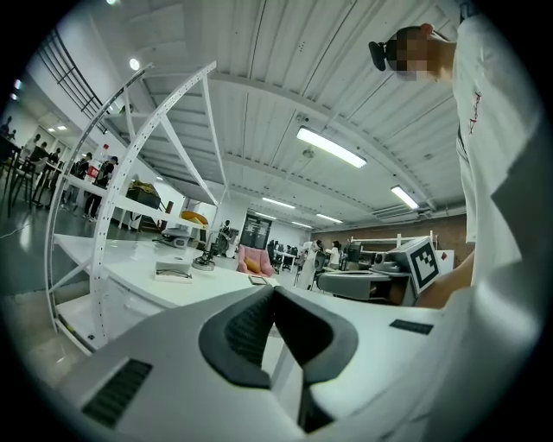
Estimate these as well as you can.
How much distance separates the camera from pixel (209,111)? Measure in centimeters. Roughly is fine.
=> 76
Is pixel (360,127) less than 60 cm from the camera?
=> No.
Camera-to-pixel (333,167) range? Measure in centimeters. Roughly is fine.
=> 258
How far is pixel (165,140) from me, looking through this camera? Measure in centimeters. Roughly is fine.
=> 56
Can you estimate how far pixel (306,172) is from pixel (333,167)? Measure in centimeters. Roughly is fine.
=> 68
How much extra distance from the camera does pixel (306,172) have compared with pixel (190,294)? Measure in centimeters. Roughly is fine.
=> 266
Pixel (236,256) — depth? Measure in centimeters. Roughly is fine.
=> 471
